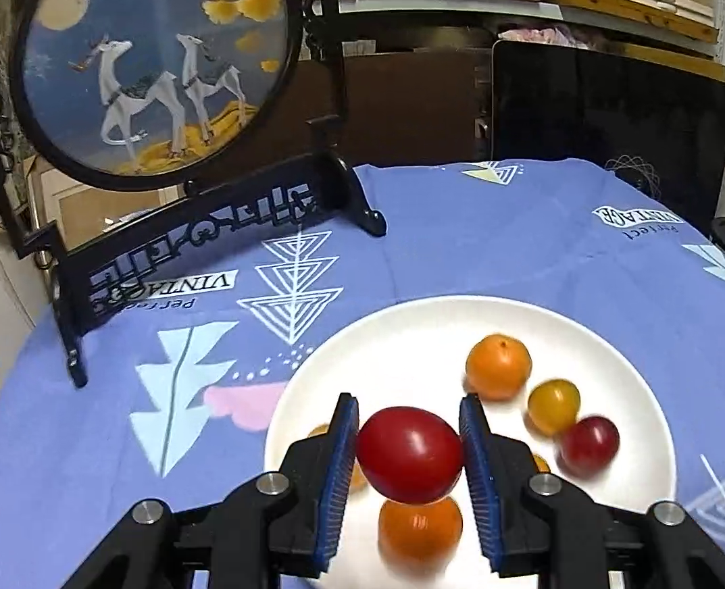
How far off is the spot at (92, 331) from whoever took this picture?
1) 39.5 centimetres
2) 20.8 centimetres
1

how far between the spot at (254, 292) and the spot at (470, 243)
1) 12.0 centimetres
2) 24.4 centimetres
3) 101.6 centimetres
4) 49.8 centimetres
2

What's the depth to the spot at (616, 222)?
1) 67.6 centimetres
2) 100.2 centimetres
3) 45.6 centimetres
3

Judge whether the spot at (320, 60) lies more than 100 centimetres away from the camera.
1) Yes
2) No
2

